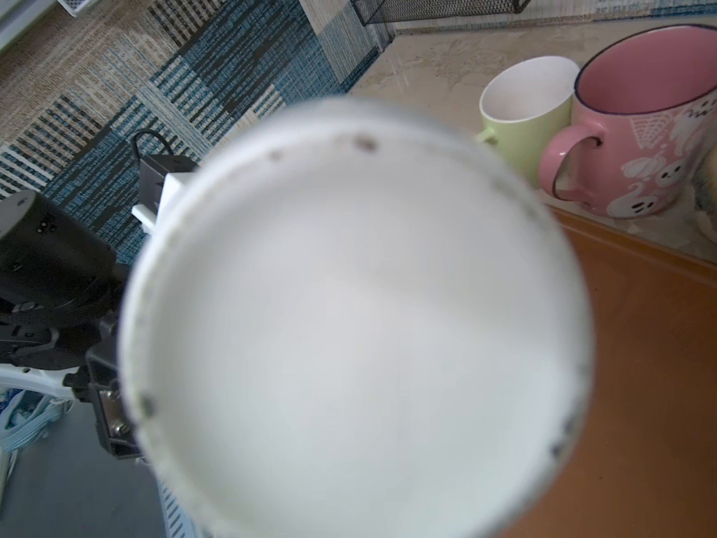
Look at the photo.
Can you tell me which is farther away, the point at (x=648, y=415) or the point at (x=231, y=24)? the point at (x=231, y=24)
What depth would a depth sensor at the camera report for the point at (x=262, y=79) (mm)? 622 mm
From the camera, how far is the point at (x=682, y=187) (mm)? 268 mm
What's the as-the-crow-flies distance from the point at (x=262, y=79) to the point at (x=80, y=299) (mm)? 570 mm
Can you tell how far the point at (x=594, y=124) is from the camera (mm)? 229 mm
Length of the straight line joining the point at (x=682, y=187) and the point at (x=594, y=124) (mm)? 116 mm
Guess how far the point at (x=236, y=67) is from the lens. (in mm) 586 mm
